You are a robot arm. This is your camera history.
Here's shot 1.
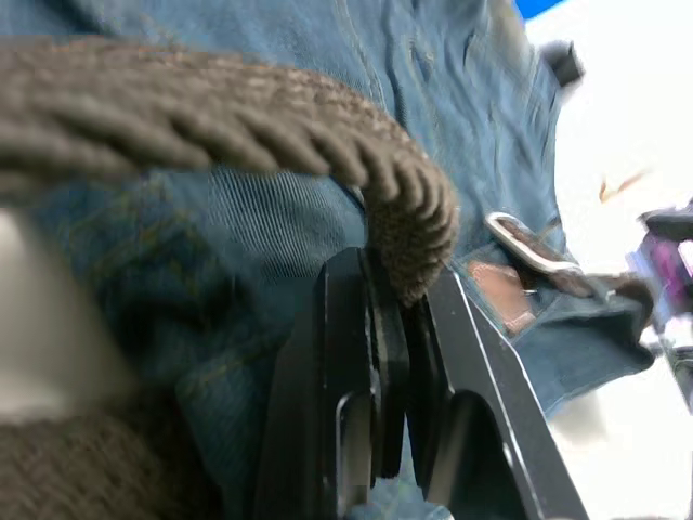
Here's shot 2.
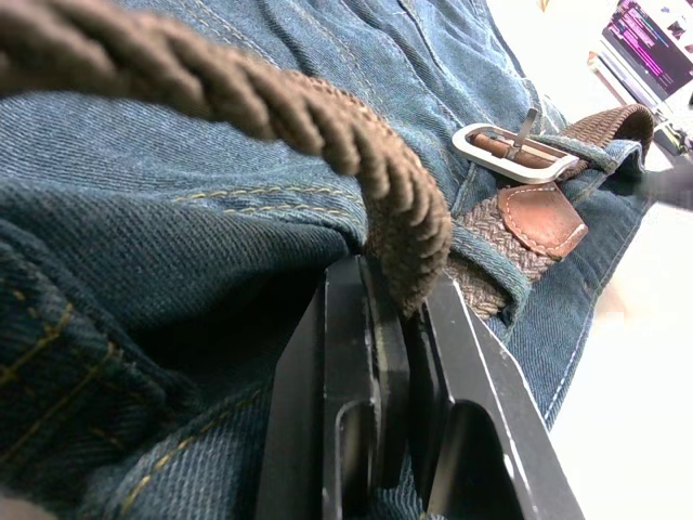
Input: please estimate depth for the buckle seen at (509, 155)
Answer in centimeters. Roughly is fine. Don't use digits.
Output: Sixteen centimetres.
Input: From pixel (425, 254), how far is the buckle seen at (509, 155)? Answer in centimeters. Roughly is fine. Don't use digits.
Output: Twelve centimetres.
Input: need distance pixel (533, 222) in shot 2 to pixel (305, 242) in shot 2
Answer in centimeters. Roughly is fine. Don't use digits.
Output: Nine centimetres.
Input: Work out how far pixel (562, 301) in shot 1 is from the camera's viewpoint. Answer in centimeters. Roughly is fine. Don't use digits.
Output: Twenty-one centimetres.
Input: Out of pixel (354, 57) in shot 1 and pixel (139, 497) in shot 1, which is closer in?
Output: Pixel (139, 497) in shot 1.
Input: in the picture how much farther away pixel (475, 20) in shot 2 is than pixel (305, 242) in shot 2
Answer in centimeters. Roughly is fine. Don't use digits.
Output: Twenty-six centimetres.
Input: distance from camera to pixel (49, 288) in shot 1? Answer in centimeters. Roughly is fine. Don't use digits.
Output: Seven centimetres.
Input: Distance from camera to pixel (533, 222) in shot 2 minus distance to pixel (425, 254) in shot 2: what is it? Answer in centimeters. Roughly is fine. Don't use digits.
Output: Eight centimetres.
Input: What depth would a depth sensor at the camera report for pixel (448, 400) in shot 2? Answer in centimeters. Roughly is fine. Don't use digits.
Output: Six centimetres.
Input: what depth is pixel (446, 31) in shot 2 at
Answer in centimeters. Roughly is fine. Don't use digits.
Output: Twenty-nine centimetres.
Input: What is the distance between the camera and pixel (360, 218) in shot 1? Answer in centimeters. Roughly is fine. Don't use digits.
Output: Twelve centimetres.
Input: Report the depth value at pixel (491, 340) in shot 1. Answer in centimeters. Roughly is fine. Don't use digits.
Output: Six centimetres.
